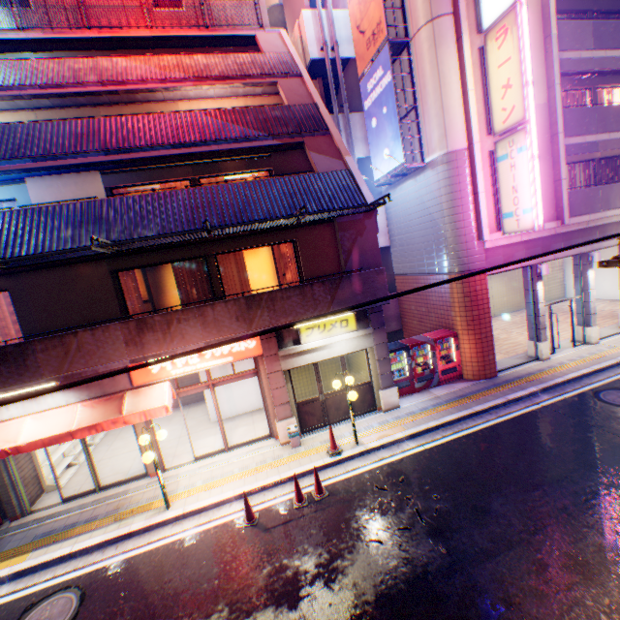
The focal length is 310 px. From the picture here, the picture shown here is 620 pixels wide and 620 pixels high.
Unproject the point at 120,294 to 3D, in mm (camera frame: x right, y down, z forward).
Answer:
(-5871, -465, 9609)

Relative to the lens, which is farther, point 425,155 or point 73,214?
point 425,155

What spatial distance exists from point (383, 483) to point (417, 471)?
105 centimetres

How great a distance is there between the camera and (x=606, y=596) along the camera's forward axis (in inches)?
199

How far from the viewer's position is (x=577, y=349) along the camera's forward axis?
13.9m

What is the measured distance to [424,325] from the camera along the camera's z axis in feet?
49.3

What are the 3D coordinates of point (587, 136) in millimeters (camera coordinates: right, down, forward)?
(11331, -7099, 12656)

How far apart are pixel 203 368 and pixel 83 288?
4.25 m

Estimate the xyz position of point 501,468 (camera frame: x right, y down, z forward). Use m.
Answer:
(5.04, 4.18, 8.17)

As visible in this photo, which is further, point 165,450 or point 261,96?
point 261,96

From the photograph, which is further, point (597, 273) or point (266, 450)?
point (597, 273)

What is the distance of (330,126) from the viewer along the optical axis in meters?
11.5

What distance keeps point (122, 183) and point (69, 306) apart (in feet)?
15.2

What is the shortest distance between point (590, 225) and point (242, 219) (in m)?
14.6

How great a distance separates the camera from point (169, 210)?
353 inches

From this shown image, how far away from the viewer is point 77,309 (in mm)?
9250

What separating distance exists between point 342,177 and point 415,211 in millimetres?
4943

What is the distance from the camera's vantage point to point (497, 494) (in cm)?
739

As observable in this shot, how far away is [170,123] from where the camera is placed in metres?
10.7

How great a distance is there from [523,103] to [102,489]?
61.0 ft

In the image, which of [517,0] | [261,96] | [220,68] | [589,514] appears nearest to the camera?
[589,514]

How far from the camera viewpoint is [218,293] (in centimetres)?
1034

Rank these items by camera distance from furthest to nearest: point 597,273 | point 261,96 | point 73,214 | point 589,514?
point 597,273 → point 261,96 → point 73,214 → point 589,514
